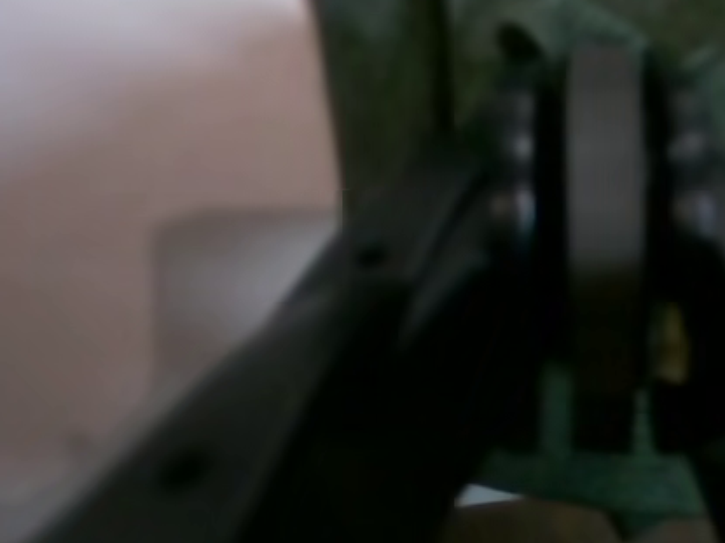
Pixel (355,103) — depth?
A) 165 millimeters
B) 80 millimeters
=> A
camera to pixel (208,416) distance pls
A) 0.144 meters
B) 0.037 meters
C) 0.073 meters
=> C
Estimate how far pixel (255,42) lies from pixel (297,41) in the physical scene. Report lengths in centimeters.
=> 0.8 centimeters
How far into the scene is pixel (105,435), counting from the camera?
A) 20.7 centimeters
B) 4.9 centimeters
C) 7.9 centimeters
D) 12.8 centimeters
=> A
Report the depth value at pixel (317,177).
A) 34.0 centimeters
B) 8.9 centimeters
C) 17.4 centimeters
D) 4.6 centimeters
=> C
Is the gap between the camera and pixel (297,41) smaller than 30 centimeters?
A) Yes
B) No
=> A
